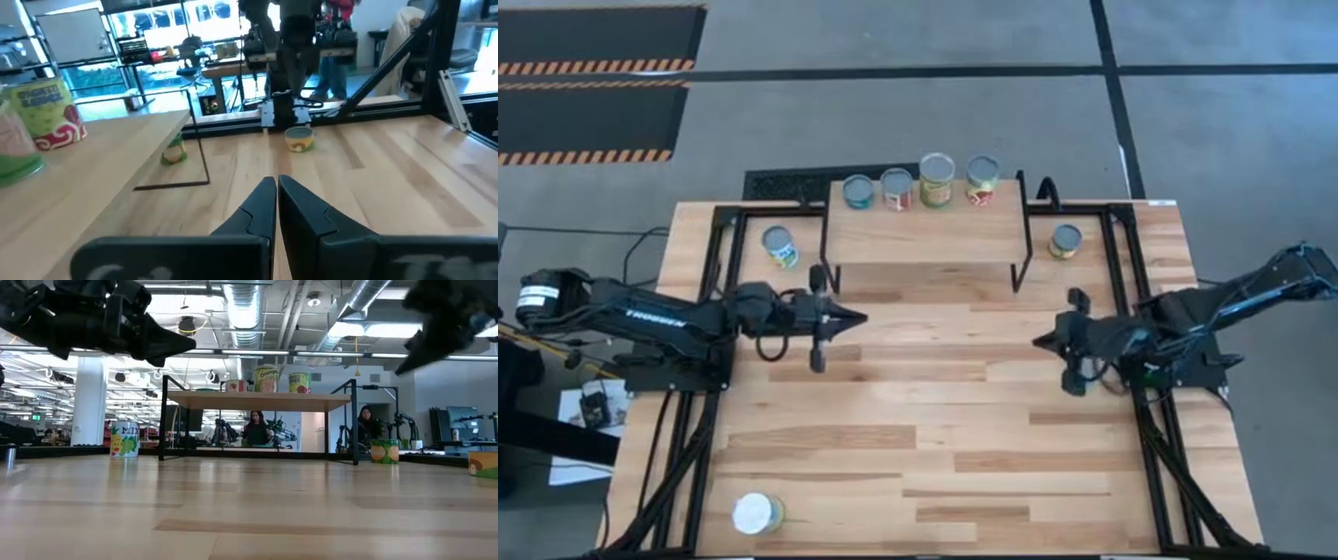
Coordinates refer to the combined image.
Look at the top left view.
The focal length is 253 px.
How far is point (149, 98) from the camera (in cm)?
351.4
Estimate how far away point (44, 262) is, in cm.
15.2
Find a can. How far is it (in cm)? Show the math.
Position in the image: (300, 139)
Opposite edges: (285, 139), (313, 139)
Apparent size = 313 - 285 = 28 px
Physical size ≈ 6.1 cm
Distance = focal length × physical size / apparent size = 253 × 6.1 / 28 = 55.1 cm
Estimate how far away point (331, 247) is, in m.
0.05
